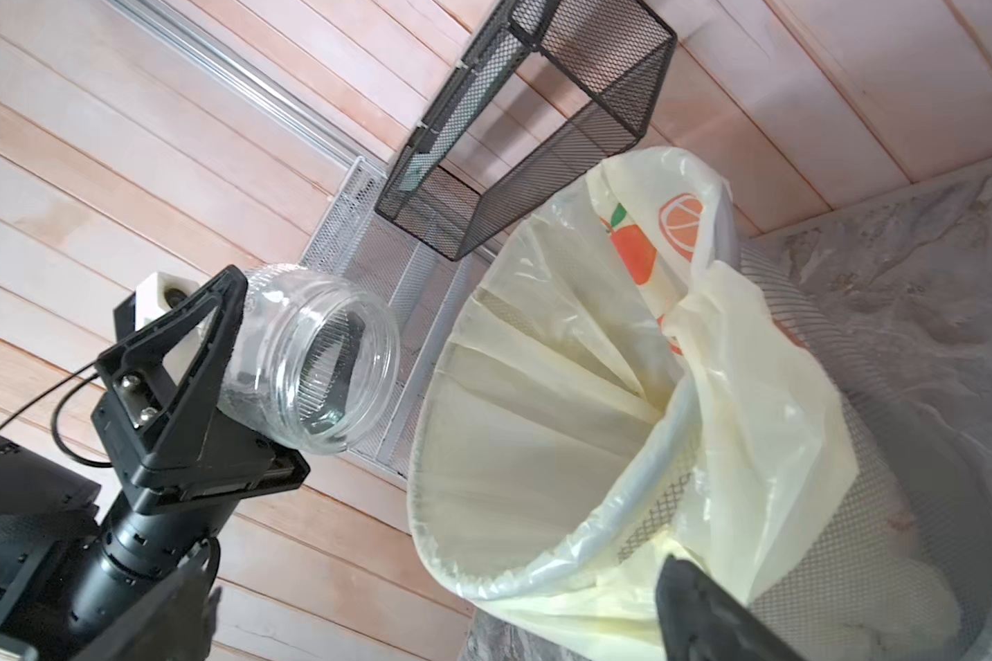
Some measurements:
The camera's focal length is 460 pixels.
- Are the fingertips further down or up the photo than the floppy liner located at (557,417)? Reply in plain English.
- In the photo, the fingertips appear further down.
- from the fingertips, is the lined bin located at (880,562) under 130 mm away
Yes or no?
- no
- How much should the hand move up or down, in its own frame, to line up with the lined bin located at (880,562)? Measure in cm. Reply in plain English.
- The up/down offset of the lined bin located at (880,562) from the tool axis, in the gripper frame, is 12.1 cm down.
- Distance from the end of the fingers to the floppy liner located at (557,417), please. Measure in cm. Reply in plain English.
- The Euclidean distance from the gripper fingertips to the floppy liner located at (557,417) is 31.5 cm.
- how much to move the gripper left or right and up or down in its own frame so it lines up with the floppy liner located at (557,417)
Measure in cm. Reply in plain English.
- To line the gripper up with the floppy liner located at (557,417) in its own frame, it should move 9.7 cm to the right and 15.4 cm down.
